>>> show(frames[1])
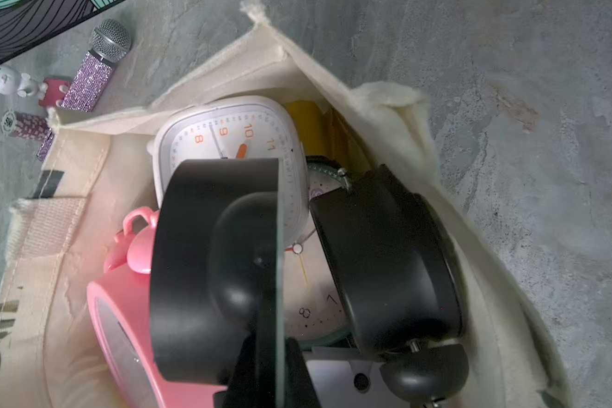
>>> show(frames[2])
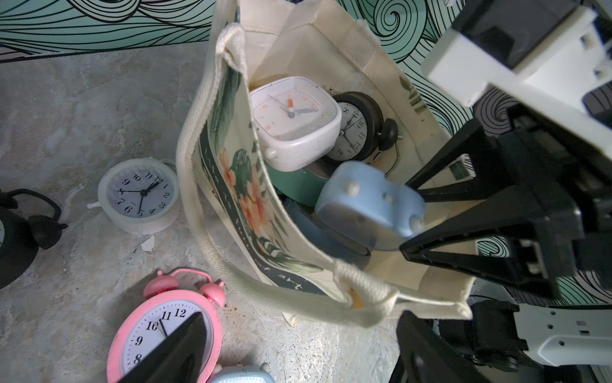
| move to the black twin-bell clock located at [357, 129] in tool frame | Right 7 centimeters, up 4 centimeters and forward 21 centimeters |
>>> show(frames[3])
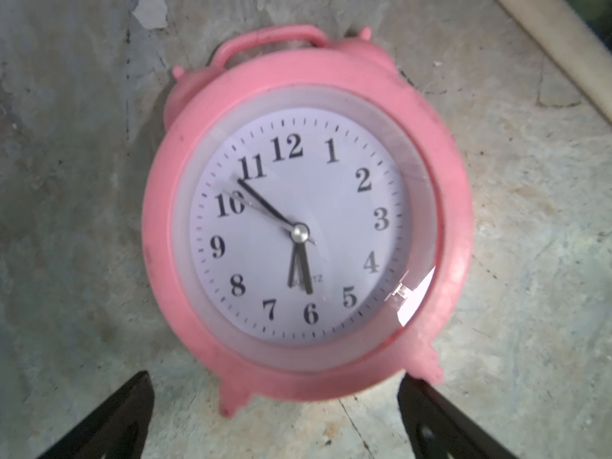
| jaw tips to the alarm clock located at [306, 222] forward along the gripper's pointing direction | 2 centimeters |
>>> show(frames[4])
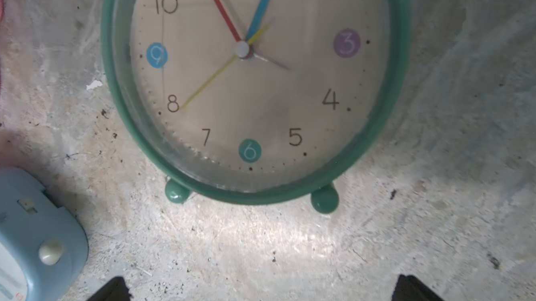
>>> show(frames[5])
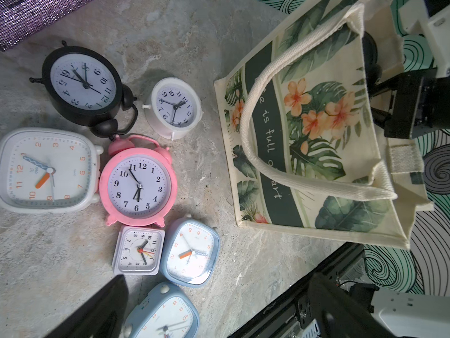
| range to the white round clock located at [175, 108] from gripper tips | 28 centimeters |
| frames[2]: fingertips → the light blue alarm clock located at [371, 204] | 11 centimeters |
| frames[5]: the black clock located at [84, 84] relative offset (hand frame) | Left 18 centimeters, up 7 centimeters and forward 21 centimeters |
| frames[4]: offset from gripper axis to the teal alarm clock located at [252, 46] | Left 0 centimeters and up 7 centimeters |
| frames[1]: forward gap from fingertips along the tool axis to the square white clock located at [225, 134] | 12 centimeters |
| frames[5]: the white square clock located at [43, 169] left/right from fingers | Left 20 centimeters |
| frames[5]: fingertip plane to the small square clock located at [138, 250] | 13 centimeters |
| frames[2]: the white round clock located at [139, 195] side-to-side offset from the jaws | Left 21 centimeters |
